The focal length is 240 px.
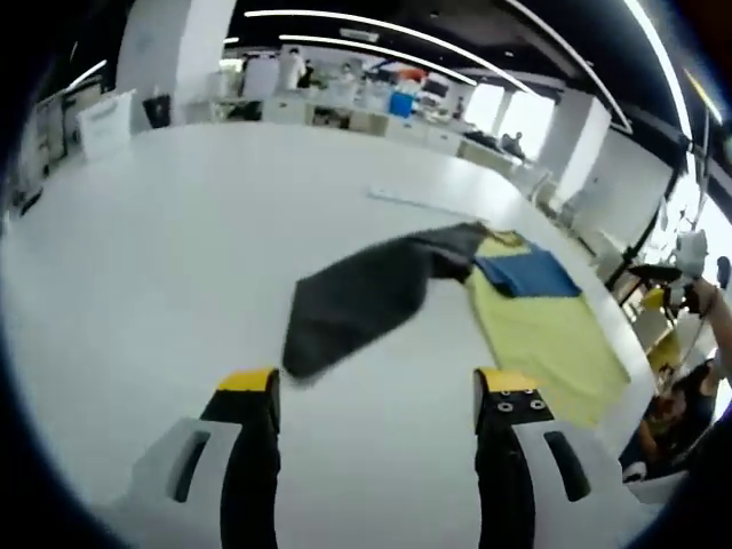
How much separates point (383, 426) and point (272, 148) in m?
0.644

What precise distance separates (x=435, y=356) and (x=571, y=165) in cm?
455.2

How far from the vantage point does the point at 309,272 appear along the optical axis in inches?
10.20

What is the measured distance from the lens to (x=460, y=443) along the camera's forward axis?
0.513 feet

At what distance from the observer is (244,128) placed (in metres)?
0.663

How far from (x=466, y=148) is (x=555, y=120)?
223.4 cm

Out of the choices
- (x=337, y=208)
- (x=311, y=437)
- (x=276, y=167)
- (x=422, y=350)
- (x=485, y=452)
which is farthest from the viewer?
(x=276, y=167)

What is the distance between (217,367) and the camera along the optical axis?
0.507 ft

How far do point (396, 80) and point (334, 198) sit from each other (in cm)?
594.1

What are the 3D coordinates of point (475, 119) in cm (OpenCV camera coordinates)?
(282.8, -425.7, 546.6)

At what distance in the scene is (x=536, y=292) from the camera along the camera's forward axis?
34.4cm

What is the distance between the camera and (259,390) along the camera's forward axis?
0.273 feet

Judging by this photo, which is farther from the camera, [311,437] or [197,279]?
[197,279]

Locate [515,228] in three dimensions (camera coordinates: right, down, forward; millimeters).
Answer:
(358, -108, 540)

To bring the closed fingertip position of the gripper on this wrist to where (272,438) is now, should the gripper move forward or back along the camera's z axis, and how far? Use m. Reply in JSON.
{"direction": "back", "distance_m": 0.054}

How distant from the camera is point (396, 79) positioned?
440.0 cm

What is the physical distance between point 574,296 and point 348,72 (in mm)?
6262

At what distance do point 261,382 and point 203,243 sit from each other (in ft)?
0.795

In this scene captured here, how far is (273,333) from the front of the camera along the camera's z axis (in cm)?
19.5

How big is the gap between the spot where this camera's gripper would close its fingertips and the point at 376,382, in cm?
7.6

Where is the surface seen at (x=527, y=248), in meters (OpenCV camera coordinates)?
(0.338, -0.048, 0.459)

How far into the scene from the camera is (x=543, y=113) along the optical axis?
3588mm

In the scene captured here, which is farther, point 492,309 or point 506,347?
point 492,309

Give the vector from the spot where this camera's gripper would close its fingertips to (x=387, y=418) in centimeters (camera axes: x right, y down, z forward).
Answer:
(1.2, 6.5, 4.1)

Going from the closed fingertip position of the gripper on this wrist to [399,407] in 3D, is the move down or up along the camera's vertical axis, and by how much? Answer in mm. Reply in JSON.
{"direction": "down", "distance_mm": 61}

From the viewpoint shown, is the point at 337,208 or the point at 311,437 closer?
the point at 311,437

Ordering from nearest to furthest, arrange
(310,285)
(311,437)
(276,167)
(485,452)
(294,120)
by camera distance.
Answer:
(485,452), (311,437), (310,285), (276,167), (294,120)
